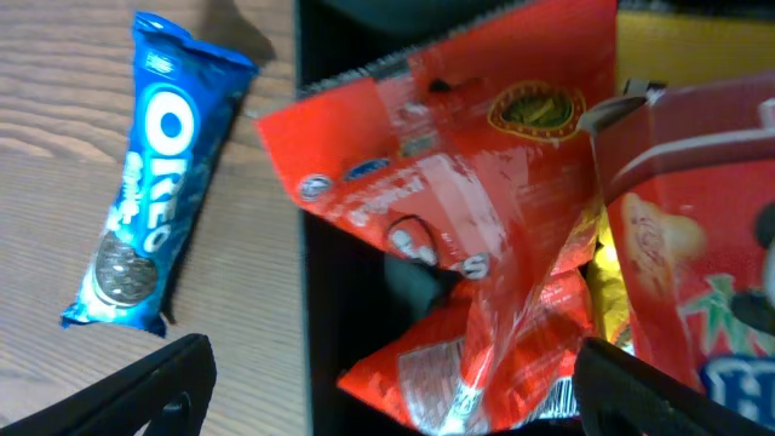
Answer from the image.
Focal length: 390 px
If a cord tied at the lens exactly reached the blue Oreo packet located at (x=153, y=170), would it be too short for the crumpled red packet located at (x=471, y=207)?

No.

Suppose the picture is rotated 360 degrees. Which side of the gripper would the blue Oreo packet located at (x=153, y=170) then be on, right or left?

Left.

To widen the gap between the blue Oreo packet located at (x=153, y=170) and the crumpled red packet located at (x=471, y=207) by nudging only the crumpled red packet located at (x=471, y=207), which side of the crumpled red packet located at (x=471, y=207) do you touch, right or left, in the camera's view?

Left.

